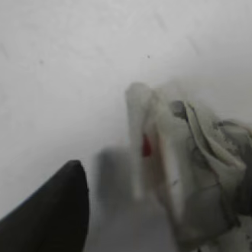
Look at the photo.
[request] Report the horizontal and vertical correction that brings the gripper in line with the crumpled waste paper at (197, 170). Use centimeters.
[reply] right 0.8 centimeters, then up 0.7 centimeters
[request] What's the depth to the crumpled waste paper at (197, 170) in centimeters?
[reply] 11.8 centimeters
